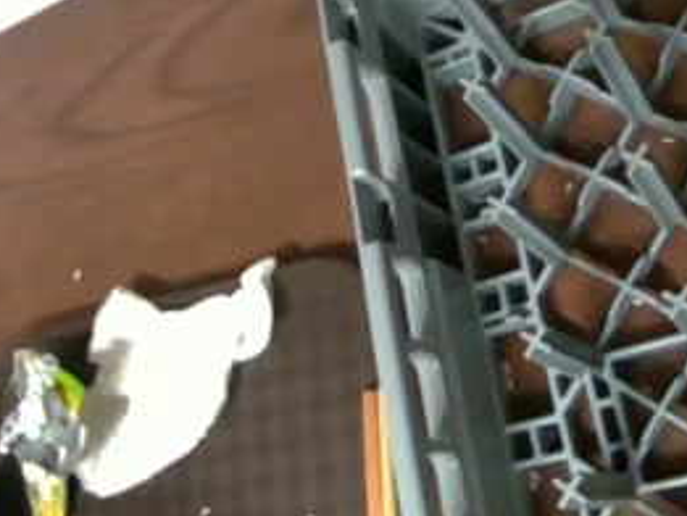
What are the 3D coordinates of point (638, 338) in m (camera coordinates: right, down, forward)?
(0.127, 0.035, 0.361)

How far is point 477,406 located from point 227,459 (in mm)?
163

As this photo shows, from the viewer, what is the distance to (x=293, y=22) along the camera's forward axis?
52.0 centimetres

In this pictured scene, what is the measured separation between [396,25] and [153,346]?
217mm

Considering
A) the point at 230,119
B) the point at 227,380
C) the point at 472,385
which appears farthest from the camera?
the point at 230,119

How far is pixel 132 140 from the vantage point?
564mm

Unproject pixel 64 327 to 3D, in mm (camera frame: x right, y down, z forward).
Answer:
(-172, 43, 551)

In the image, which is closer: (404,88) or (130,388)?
(404,88)

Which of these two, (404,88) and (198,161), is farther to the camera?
(198,161)

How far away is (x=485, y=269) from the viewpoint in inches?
15.97

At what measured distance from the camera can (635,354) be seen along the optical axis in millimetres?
355

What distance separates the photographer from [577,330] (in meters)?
0.383

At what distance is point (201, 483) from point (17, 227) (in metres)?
0.241

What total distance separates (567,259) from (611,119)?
7.1 centimetres

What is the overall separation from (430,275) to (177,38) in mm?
295

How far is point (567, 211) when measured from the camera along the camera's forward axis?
0.395 metres

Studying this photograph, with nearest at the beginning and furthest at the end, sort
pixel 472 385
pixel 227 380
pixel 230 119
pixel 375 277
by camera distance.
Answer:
pixel 375 277 < pixel 472 385 < pixel 227 380 < pixel 230 119

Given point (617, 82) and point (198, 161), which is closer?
point (617, 82)

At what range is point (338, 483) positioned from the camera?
0.429 meters

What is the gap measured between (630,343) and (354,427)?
0.145 meters

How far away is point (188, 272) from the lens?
513 millimetres

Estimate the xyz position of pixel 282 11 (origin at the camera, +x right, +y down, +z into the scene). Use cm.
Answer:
(-3.7, -15.2, 52.5)

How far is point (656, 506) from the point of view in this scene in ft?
1.114
